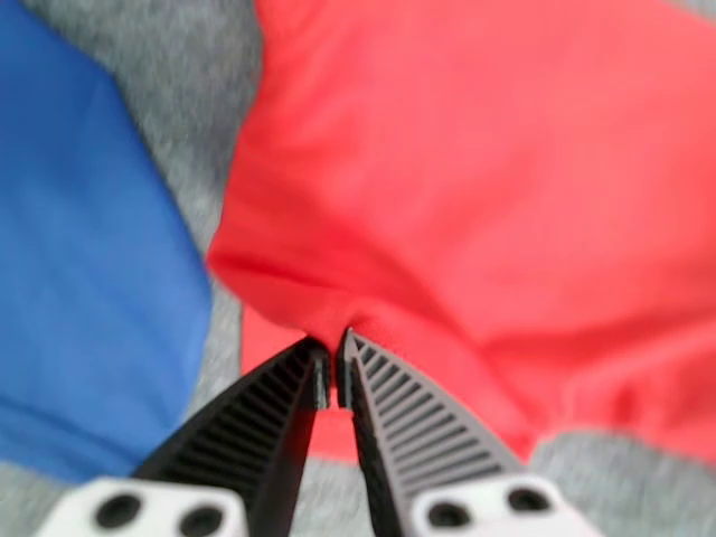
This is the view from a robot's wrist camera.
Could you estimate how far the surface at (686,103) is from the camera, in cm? 18.4cm
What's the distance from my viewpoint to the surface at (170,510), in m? 0.069m
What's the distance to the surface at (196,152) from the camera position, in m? 0.185m
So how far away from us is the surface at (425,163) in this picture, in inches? 7.4in
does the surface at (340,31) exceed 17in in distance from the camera no
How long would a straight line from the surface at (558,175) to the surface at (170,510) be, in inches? 6.8in
